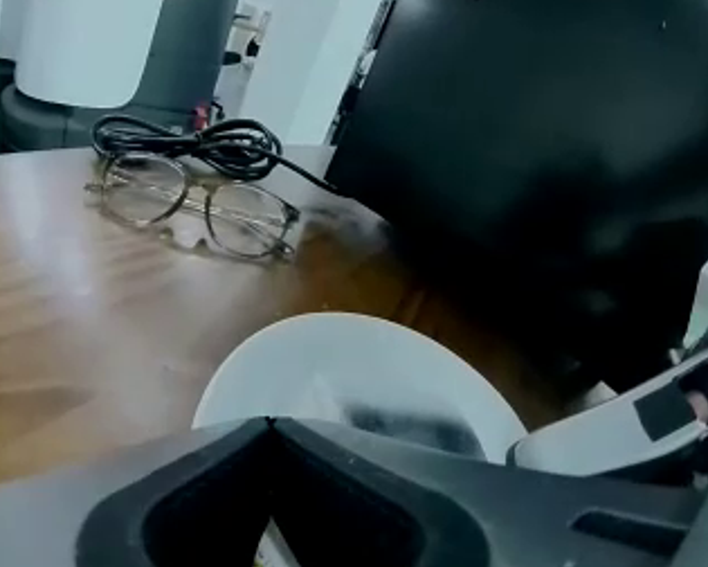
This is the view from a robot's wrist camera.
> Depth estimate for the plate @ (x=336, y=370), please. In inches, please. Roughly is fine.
approximately 7 in
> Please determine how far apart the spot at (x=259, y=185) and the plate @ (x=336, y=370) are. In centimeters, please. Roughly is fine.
approximately 21 cm
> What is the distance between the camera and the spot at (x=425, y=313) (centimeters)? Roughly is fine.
approximately 26 cm
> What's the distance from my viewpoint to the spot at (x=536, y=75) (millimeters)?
approximately 222 mm
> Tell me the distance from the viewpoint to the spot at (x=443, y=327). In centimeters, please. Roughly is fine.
approximately 26 cm
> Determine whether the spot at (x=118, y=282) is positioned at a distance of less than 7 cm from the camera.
no
